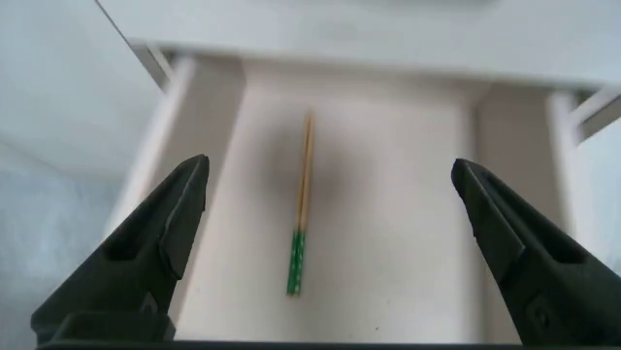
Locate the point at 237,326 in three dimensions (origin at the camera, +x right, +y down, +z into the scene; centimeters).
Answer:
(-7.4, 15.6, 32.7)

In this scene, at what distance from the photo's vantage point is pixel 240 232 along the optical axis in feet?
1.177

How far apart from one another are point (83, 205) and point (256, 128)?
2.154 ft

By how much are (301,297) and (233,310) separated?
0.072 m

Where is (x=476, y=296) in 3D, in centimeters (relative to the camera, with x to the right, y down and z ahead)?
(16.9, 12.2, 31.9)

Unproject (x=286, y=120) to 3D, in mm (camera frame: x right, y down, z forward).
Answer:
(-29, -71, 414)

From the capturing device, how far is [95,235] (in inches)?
30.42

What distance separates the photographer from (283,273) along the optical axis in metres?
0.339

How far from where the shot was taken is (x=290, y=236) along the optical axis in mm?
353

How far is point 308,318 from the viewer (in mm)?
325

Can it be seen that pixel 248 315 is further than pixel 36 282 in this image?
No

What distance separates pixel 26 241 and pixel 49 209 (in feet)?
0.289

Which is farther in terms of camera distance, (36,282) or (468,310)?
(36,282)

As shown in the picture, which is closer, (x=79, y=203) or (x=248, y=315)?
(x=248, y=315)

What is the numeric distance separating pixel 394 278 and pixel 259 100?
27.5 cm

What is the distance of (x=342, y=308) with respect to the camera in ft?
1.059

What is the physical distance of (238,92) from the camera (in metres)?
0.401

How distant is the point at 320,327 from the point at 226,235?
5.52 inches

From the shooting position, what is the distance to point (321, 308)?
1.068 ft

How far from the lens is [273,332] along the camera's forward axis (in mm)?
325

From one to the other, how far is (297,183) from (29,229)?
81.4 centimetres
